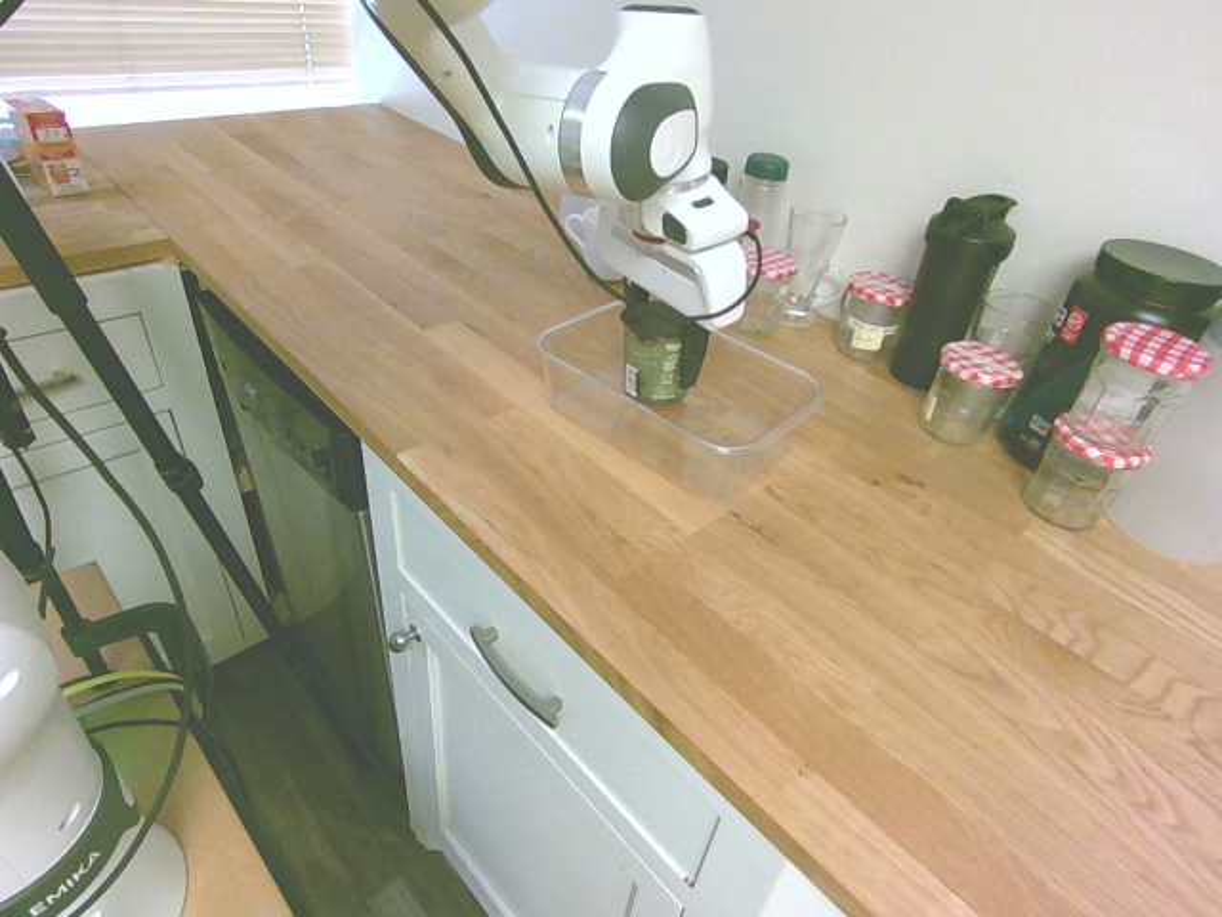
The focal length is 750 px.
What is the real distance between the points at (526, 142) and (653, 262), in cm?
19.0
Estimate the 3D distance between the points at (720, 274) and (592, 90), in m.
0.187
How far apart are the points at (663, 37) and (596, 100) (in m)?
0.081
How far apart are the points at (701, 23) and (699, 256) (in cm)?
17.8
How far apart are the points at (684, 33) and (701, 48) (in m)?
0.023
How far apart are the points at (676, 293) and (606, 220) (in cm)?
12.5
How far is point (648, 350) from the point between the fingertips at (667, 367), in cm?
3.6
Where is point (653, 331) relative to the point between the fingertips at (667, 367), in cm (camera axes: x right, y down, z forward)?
-1.4, -4.1, 1.0
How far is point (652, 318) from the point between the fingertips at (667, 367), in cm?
5.7
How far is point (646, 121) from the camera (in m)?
0.539
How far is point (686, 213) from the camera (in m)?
0.644
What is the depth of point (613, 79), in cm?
54.7
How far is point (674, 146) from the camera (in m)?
0.571
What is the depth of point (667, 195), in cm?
65.1
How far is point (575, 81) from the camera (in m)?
0.558
